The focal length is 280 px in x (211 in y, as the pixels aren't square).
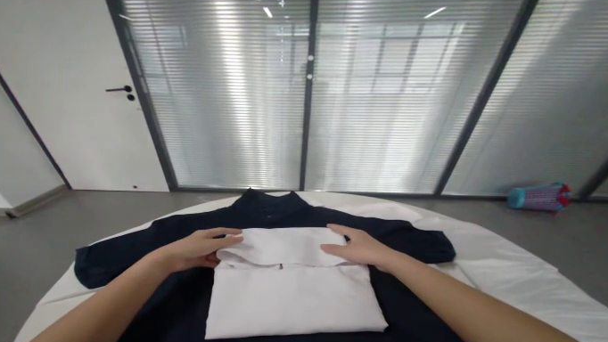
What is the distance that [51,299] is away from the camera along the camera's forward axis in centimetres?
34.3

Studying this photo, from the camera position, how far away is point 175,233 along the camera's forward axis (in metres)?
0.52

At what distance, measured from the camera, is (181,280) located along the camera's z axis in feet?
1.21

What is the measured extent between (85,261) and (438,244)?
0.64 meters

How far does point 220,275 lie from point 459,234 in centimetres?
47.1

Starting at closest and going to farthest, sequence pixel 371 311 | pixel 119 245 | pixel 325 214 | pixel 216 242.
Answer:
pixel 371 311 → pixel 216 242 → pixel 119 245 → pixel 325 214

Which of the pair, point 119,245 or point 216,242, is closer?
point 216,242

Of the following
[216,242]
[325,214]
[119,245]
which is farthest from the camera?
[325,214]

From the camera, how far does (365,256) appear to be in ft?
1.27

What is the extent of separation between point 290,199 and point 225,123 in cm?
360.1

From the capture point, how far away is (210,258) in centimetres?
41.3

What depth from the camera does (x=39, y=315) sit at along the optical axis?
0.31 m

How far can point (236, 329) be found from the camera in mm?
280

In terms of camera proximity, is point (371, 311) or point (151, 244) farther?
point (151, 244)

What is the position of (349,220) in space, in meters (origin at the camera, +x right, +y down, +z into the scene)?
(0.095, 0.135, 0.581)

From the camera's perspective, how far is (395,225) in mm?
562

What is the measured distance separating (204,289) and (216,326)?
88 mm

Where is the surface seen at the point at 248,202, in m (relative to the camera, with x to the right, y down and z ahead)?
(-0.129, 0.095, 0.649)

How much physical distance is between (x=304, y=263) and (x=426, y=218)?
1.092 ft

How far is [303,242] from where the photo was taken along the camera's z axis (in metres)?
0.47

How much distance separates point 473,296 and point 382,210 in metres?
0.36

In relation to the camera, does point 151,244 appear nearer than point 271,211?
Yes

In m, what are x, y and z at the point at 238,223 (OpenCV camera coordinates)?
(-0.135, 0.140, 0.557)
